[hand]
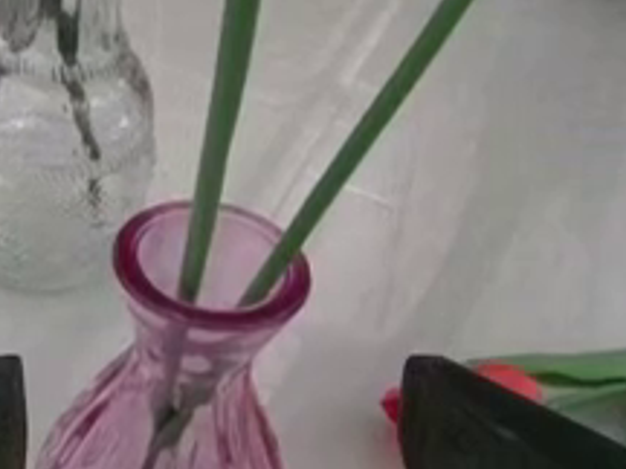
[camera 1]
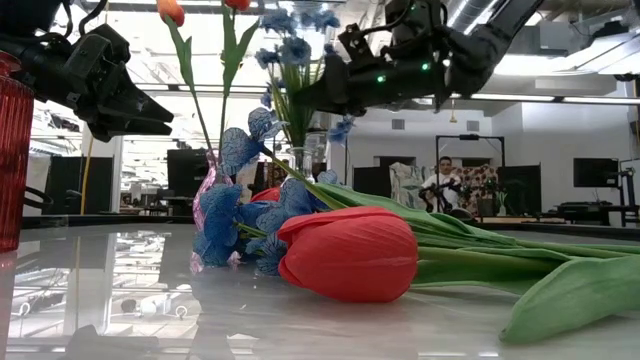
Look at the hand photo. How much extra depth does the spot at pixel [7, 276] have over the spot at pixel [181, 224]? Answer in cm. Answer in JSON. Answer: {"result_cm": 12.4}
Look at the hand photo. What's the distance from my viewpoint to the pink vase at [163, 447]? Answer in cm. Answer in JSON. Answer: {"result_cm": 18.9}
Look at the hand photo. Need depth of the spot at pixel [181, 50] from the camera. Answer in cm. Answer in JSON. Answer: {"result_cm": 48.4}
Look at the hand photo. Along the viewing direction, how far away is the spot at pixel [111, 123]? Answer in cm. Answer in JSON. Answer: {"result_cm": 28.5}
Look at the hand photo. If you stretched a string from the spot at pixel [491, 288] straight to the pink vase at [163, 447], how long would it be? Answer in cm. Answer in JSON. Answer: {"result_cm": 22.2}
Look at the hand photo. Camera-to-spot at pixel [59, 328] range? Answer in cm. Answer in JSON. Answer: {"result_cm": 30.8}
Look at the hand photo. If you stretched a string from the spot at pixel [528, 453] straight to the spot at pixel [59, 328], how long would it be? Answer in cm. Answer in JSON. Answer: {"result_cm": 24.7}
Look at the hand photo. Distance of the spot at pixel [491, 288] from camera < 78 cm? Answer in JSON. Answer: {"result": true}
